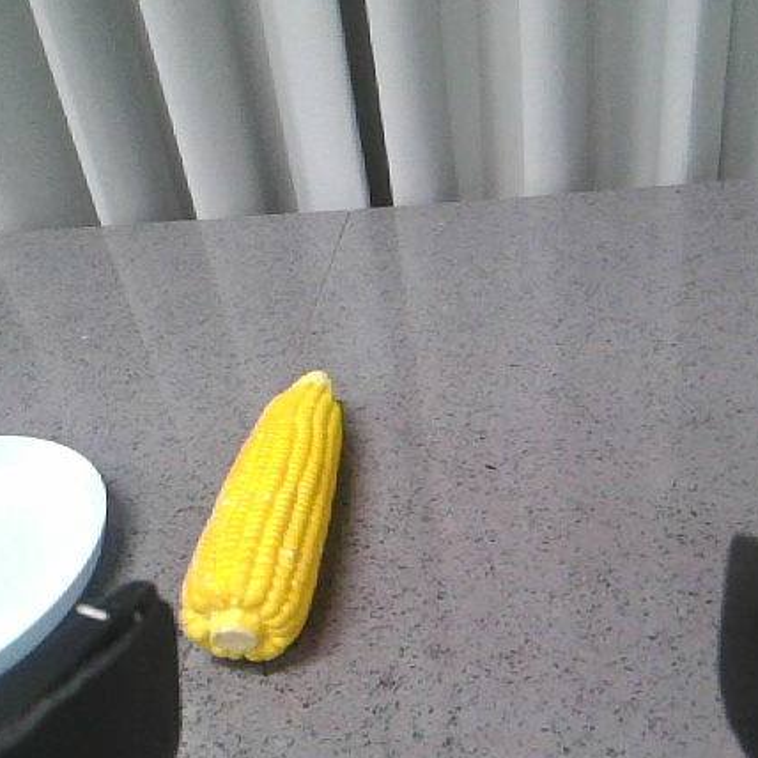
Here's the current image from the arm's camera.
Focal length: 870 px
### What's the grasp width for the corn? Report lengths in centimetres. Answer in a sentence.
To fit around the corn, the fingers should spread 5 centimeters.

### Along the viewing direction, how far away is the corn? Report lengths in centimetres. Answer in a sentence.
The corn sits 33 centimeters from the camera.

